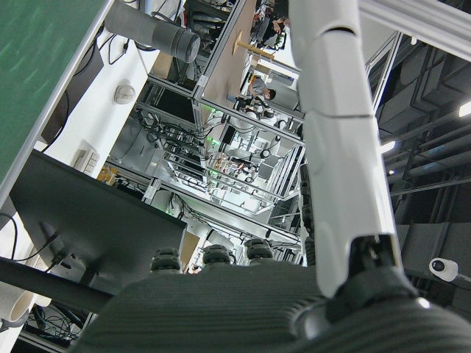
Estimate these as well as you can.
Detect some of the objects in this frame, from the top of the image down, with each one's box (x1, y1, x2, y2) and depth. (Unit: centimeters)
green board: [0, 0, 109, 205], 25.8 cm
gray cylinder: [105, 0, 200, 63], 82.9 cm
white computer mouse: [114, 85, 135, 104], 107.0 cm
black monitor: [10, 151, 186, 293], 55.6 cm

